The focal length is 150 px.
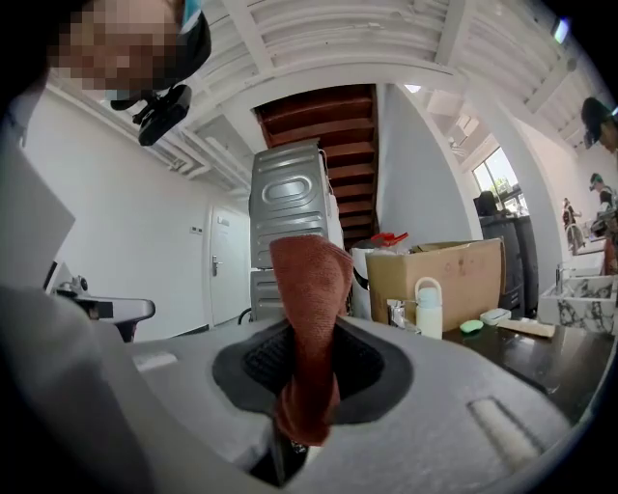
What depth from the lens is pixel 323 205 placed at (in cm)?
79.9

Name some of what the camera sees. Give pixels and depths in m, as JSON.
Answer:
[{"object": "dispenser", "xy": [427, 308], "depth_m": 0.354}, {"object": "cloth", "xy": [309, 290], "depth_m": 0.089}]

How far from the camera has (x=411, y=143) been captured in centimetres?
97.2

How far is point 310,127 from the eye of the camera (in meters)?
1.40

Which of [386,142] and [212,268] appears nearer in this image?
[386,142]

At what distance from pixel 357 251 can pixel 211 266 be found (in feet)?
7.24

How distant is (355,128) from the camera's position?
131.7 centimetres

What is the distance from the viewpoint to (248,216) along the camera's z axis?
327.5 cm

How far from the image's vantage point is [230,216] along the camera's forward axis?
265.2 centimetres

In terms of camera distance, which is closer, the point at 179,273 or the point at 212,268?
the point at 179,273

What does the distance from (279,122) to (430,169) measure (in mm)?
1536

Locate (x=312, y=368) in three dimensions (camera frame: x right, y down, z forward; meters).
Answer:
(0.000, 0.084, 0.080)

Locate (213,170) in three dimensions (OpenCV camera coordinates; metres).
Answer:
(-1.667, -1.222, 2.034)

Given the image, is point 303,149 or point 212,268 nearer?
point 303,149

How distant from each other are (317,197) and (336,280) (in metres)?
0.77

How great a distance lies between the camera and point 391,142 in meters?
1.33

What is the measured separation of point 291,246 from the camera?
9.7 centimetres

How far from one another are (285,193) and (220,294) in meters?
2.25
